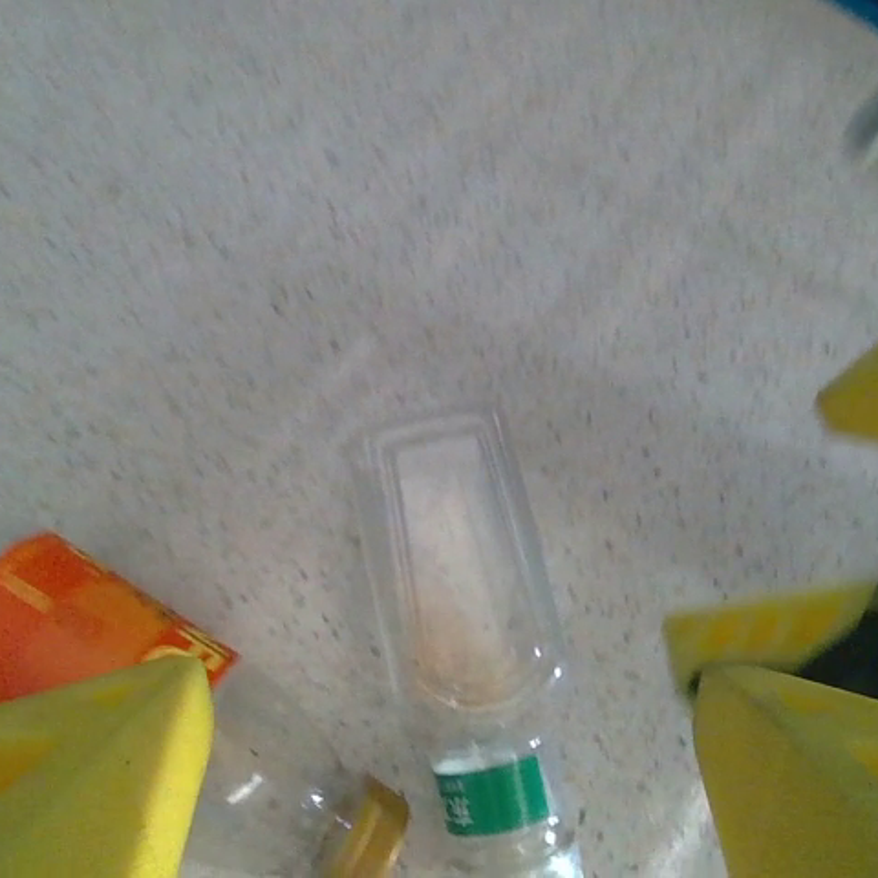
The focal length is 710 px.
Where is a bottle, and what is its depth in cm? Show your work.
Position in the image: (467, 621)
Edges: (390, 672), (560, 633)
Apparent size = sqrt((560 - 390)**2 + (672 - 633)**2) = 174 px
Physical size ~ 6.8 cm
Distance from the camera = focal length * physical size / apparent size = 710 * 6.8 / 174 = 27.7 cm
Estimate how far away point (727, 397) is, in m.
0.33
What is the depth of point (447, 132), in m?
0.36
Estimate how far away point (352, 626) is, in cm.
27.2
